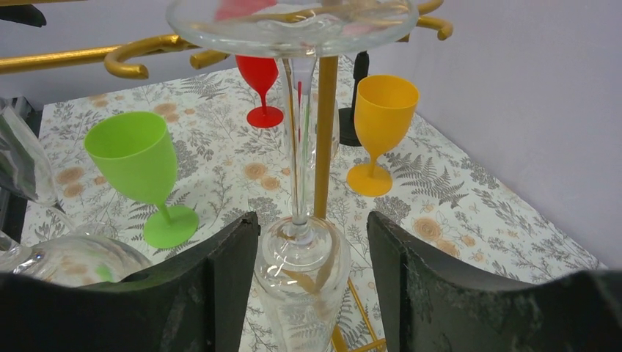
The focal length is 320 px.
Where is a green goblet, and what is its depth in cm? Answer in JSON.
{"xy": [128, 143], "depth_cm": 37.5}
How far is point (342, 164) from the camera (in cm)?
55.5
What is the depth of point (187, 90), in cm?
71.6
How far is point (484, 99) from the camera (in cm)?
52.2
